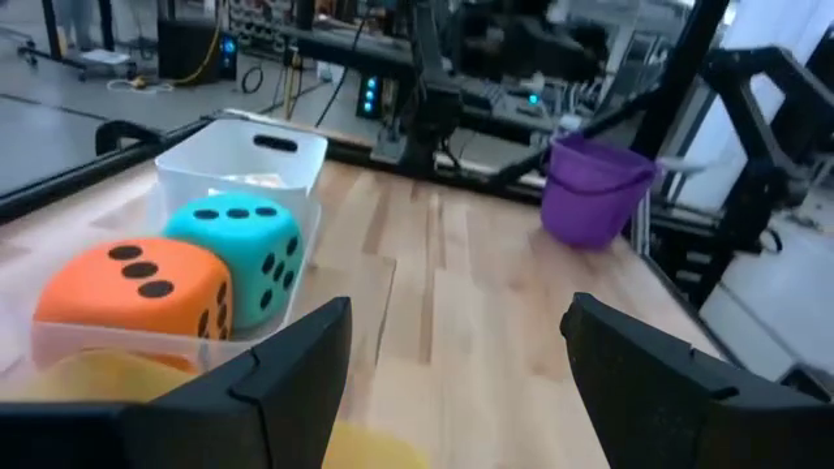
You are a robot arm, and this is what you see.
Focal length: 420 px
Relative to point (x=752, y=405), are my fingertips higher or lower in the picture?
Higher

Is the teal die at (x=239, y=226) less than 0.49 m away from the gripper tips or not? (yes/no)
Yes

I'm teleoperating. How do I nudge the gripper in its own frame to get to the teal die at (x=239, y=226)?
Left by 0.143 m, then down by 0.041 m, then forward by 0.194 m

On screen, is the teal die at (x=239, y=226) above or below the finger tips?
Above

